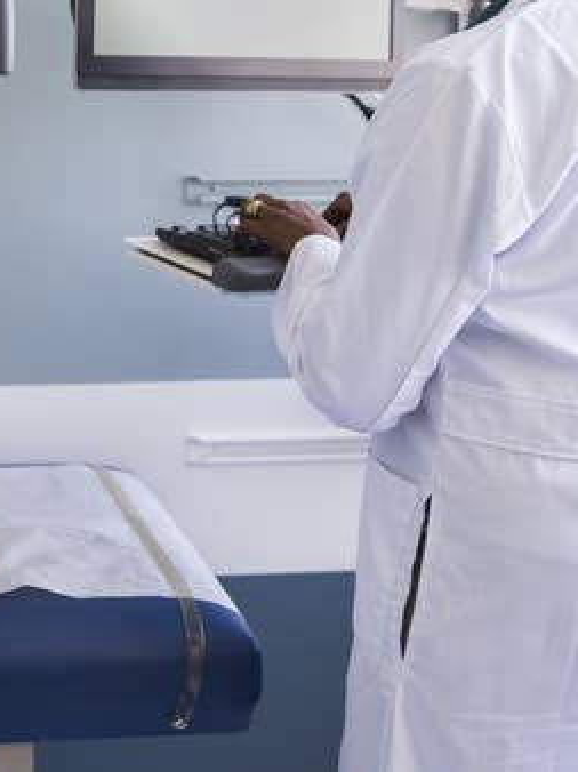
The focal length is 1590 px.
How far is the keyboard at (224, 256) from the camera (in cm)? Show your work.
Edges: (157, 228), (280, 281)
Actual size ~ 15.8 cm
Size in pixels = sqrt((280 - 157)**2 + (281 - 228)**2) = 134 px
Distance = focal length * actual size / size in pixels = 1590 * 15.8 / 134 = 187.5 cm
